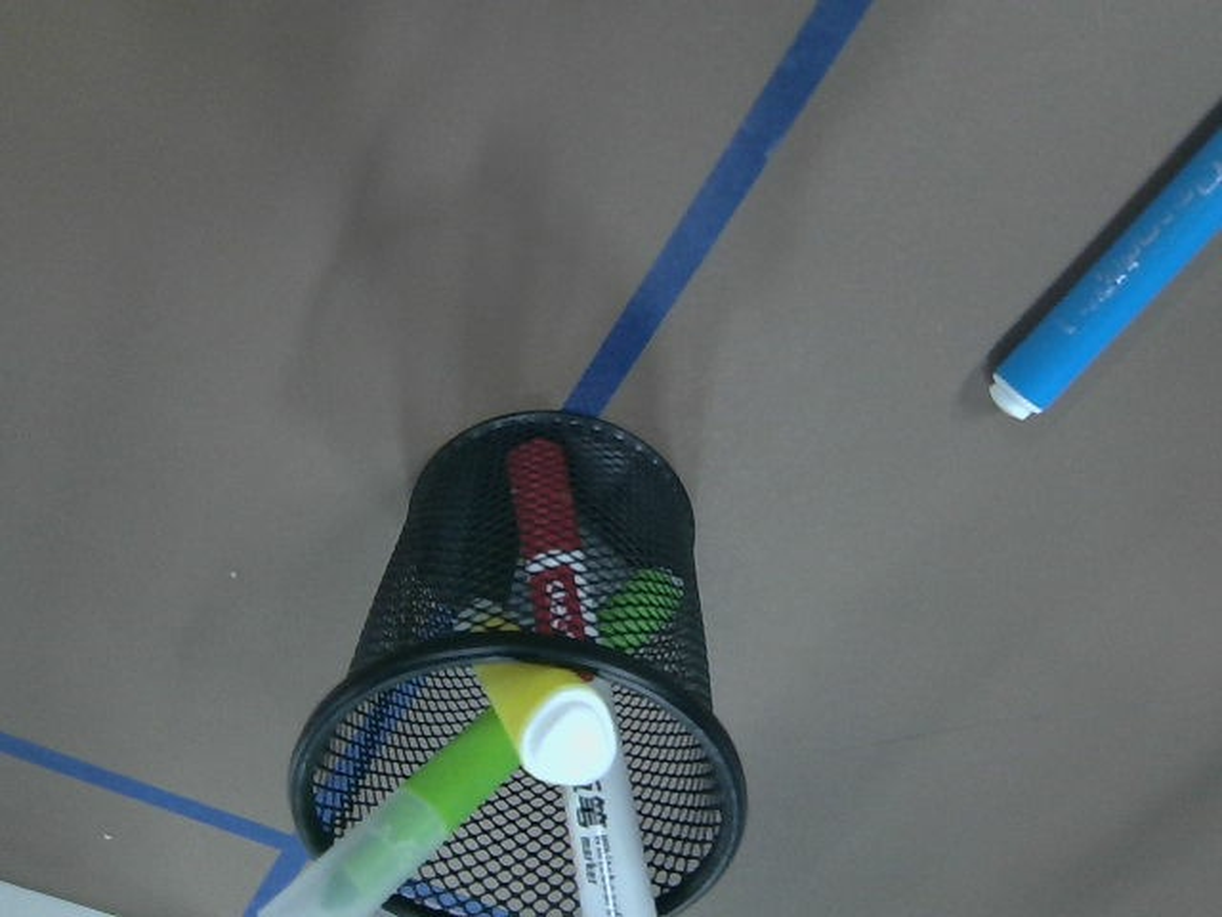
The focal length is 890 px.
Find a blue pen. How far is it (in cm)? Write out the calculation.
Location: (1180, 218)
Edges: (1100, 259), (1149, 304)
Apparent size = sqrt((1149 - 1100)^2 + (304 - 259)^2) = 67 px
True size: about 1.6 cm
Depth = focal length * true size / apparent size = 890 * 1.6 / 67 = 21.3 cm
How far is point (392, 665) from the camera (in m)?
0.157
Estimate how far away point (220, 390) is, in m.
0.235
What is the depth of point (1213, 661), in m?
0.280
